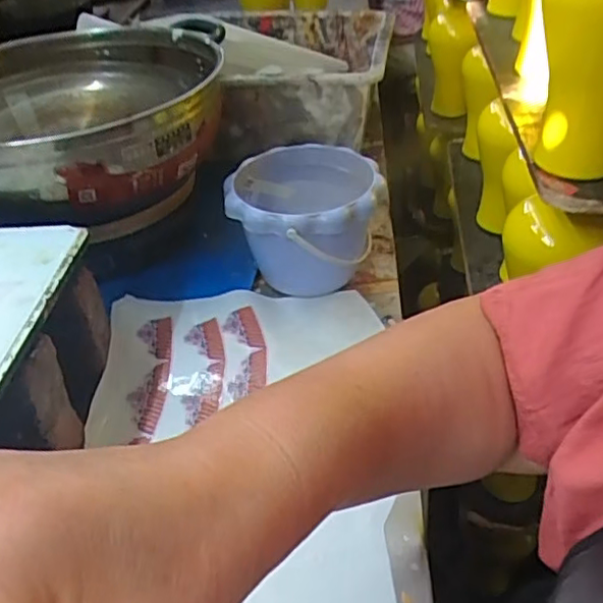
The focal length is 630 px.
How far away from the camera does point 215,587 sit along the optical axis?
16.5cm

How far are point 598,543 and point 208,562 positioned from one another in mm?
188

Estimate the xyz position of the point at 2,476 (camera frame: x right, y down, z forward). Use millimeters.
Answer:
(-71, 42, 151)

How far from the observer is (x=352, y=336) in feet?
2.080

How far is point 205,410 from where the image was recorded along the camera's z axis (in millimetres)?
557

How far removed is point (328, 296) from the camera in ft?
2.181

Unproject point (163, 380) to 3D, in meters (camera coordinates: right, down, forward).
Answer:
(-0.129, 0.074, 0.590)

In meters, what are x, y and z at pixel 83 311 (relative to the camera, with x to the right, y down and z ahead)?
(-0.179, 0.008, 0.518)

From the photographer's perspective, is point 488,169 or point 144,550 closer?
point 144,550

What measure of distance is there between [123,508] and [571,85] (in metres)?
0.456

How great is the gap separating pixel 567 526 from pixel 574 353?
8.6 cm

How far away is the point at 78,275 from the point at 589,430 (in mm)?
404

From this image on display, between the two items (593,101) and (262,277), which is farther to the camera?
(262,277)

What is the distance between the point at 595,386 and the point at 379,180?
0.374 m

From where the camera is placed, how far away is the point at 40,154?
0.543 meters

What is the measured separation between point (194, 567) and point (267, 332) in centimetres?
45.9

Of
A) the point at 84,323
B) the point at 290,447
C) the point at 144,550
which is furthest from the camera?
the point at 84,323

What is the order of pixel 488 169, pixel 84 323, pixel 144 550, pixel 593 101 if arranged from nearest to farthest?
pixel 144 550 → pixel 593 101 → pixel 84 323 → pixel 488 169

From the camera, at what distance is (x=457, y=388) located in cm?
28.7

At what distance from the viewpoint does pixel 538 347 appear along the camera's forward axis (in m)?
0.293

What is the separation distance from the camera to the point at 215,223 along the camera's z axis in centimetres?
75.7

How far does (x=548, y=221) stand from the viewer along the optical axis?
0.555 meters

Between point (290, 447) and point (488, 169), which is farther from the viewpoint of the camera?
point (488, 169)
